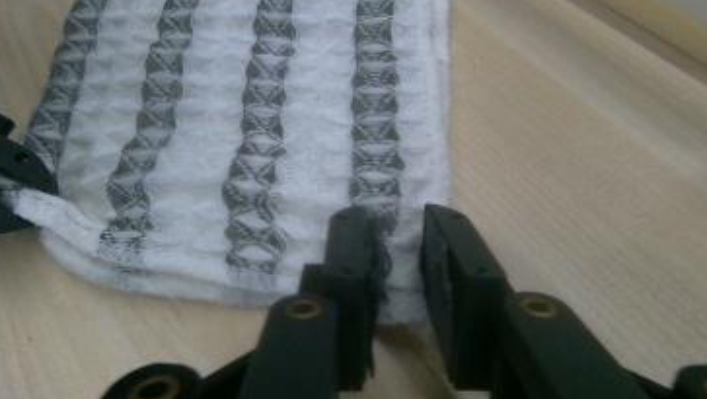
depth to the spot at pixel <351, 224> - 88 mm
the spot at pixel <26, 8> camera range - 175 mm
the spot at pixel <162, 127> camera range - 119 mm
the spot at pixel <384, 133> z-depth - 109 mm
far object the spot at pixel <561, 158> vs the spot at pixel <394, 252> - the spot at pixel <561, 158>
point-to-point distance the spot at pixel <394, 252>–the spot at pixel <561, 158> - 64 mm
